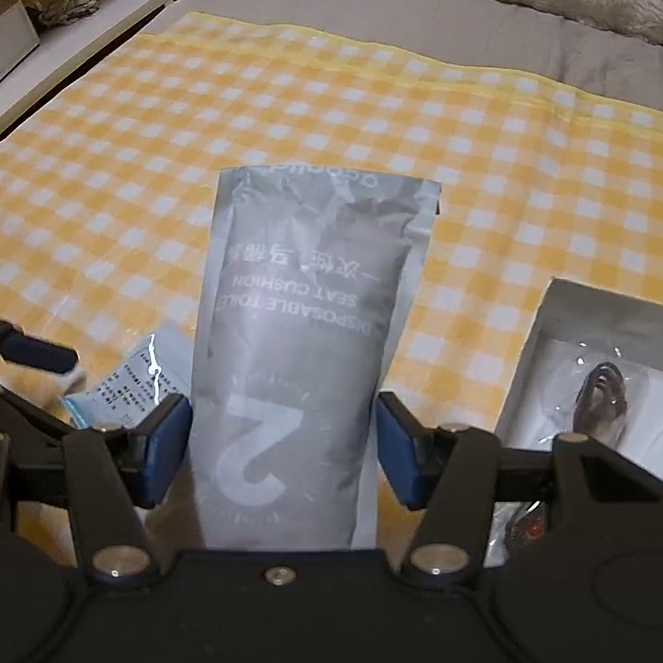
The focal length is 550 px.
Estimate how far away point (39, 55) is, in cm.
63.4
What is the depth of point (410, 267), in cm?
13.9
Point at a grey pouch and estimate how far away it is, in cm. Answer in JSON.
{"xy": [315, 255], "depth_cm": 13.7}
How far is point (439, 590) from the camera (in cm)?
5.6
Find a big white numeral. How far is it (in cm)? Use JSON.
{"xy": [279, 420], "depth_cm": 13.2}
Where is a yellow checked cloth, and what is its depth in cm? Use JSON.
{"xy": [76, 225], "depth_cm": 42.6}
